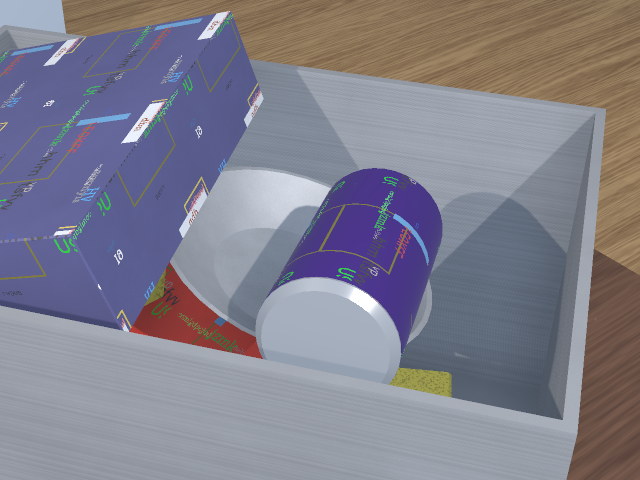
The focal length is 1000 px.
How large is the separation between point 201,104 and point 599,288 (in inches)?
15.97

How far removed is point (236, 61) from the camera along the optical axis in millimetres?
563

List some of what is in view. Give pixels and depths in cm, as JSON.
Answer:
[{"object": "can", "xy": [354, 279], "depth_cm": 42.6}]

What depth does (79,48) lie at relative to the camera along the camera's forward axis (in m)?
0.585

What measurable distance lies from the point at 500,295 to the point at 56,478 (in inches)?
12.41

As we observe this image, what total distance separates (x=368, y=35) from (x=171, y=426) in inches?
110.68

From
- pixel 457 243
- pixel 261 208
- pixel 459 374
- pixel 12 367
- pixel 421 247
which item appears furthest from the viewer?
pixel 459 374

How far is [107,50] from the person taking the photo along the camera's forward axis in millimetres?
569

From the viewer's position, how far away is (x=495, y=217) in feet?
2.042

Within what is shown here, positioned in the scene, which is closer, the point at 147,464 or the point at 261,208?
the point at 147,464

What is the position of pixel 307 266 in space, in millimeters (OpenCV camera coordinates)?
(-5, 12, 436)

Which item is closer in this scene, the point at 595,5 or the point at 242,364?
the point at 242,364

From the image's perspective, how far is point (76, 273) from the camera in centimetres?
42.3

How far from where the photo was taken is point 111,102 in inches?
19.96

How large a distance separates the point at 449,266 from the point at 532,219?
66mm

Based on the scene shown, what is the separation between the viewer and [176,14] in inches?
127.39

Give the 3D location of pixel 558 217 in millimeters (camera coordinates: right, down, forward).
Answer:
(145, -14, 610)

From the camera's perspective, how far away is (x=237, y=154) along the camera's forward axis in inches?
25.51
